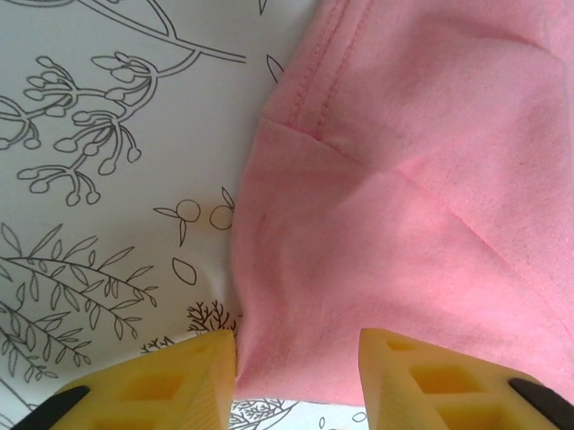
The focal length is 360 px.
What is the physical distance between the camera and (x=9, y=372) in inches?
3.35

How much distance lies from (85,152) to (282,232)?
0.05m

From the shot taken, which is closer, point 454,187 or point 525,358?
point 454,187

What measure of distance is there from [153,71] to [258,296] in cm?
6.4

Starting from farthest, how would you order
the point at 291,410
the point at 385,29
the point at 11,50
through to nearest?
the point at 291,410 > the point at 385,29 > the point at 11,50

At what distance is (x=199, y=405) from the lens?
63 millimetres

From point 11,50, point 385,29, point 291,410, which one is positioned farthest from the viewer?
point 291,410

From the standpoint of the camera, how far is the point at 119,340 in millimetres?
93

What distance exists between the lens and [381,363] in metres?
0.07

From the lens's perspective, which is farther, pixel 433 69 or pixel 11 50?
pixel 433 69

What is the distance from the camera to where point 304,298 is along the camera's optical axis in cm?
10.5

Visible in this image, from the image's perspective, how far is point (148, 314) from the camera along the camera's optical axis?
0.310 feet

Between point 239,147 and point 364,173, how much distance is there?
37mm

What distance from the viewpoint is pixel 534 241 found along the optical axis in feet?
0.42

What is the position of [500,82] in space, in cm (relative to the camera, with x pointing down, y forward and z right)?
(-4.1, 10.8, 6.6)

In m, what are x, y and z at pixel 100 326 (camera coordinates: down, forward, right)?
(0.028, 0.091, -0.047)

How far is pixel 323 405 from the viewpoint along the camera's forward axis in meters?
0.12

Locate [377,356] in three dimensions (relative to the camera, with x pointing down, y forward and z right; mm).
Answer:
(31, 77, 20)

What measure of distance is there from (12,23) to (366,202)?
92 millimetres

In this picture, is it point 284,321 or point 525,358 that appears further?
point 525,358

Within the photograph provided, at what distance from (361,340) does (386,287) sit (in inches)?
1.09

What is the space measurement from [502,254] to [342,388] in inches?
2.88

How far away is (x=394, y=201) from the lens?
0.11 m
